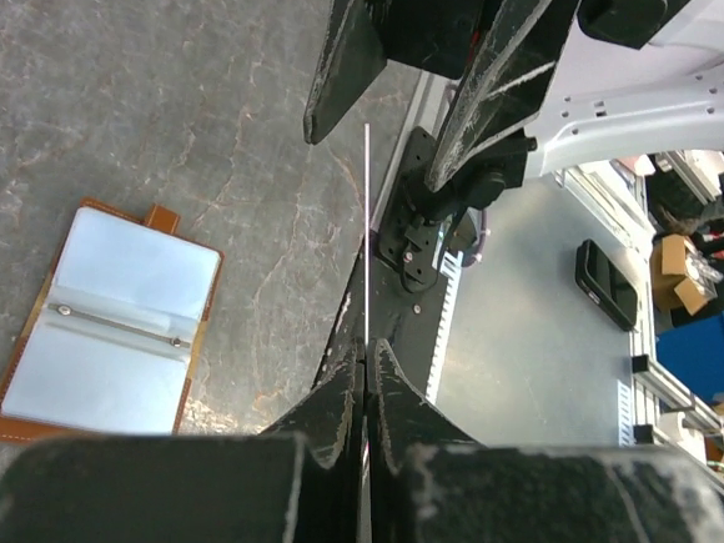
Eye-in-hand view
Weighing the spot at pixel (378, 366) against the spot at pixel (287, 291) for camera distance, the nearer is the spot at pixel (378, 366).
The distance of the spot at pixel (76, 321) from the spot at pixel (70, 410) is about 2.1 inches.
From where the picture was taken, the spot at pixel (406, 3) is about 8.6 inches away.
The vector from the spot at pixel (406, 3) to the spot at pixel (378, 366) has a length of 7.0 inches.
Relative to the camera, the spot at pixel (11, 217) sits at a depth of 12.2 inches.
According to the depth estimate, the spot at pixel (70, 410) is 11.4 inches from the camera.
